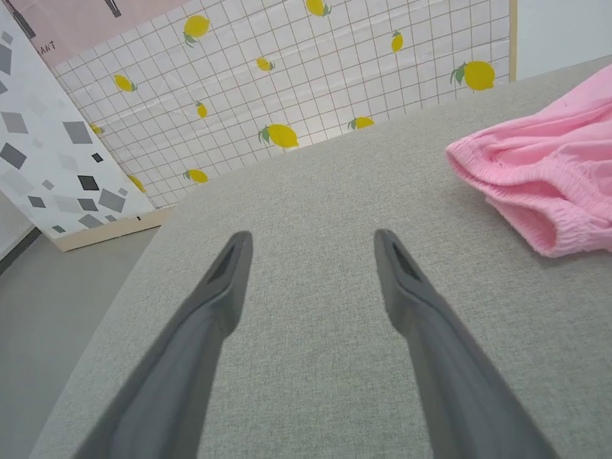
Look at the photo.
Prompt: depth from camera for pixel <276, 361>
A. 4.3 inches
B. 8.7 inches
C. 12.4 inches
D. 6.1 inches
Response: B

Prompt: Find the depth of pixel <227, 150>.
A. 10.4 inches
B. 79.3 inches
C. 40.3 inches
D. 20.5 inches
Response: C

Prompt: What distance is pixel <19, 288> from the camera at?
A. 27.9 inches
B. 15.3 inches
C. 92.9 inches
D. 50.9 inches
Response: D

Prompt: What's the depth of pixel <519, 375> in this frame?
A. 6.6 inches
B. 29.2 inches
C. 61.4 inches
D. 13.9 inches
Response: A

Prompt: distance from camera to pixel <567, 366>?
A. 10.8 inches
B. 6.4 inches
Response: B

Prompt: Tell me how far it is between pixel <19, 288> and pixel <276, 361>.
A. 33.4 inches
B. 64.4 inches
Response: B

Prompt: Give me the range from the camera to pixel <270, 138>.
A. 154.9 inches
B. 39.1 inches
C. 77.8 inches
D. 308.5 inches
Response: B

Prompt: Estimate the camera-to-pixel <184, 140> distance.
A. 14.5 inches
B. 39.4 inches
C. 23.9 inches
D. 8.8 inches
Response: B

